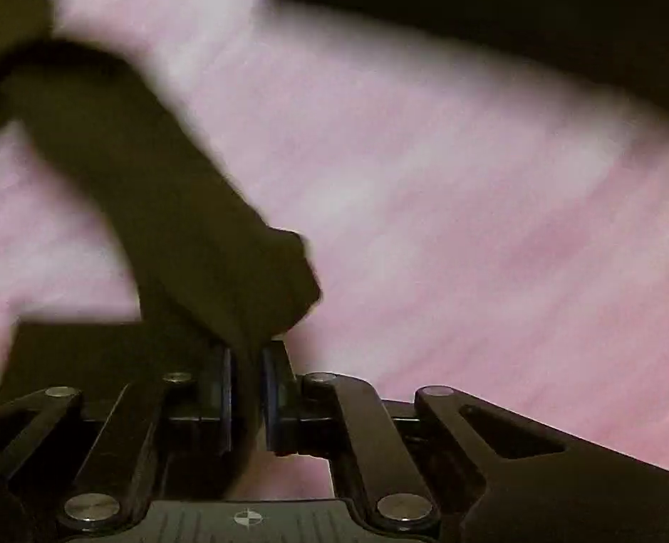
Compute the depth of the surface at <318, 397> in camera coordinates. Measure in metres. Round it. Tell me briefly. It's 0.10 meters away.
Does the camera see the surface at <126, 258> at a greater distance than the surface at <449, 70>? No.
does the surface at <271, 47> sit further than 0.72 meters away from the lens No.
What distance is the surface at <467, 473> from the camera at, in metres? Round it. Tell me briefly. Maybe 0.07 meters.
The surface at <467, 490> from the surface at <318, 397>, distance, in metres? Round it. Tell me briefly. They're about 0.04 meters apart.
